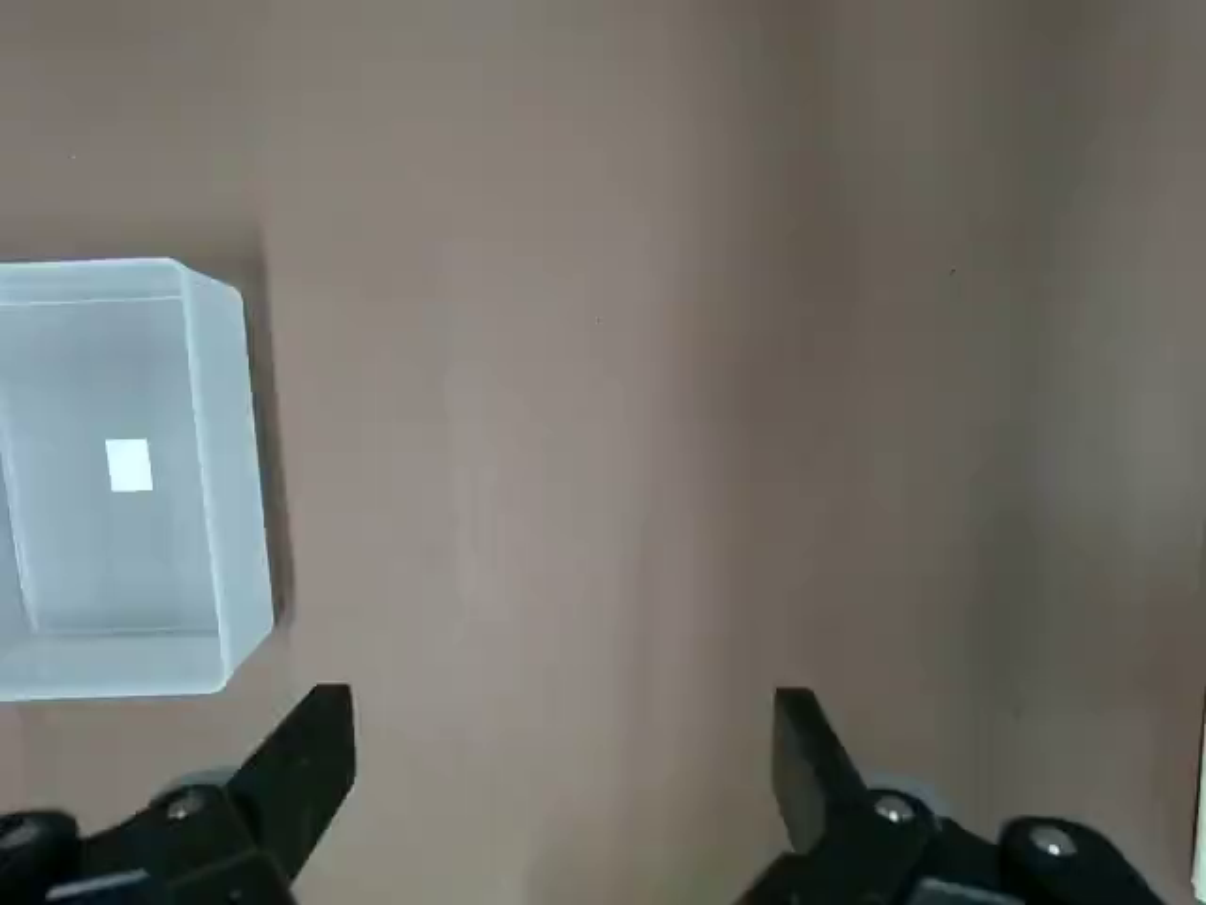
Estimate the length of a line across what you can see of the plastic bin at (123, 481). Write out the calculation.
Real size ≈ 32.7 cm
Edge pixels: (136, 259), (136, 694)
Apparent size = 694 − 259 = 435 px
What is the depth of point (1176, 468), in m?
0.626
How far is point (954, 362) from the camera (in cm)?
61.6
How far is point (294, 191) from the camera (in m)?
0.599
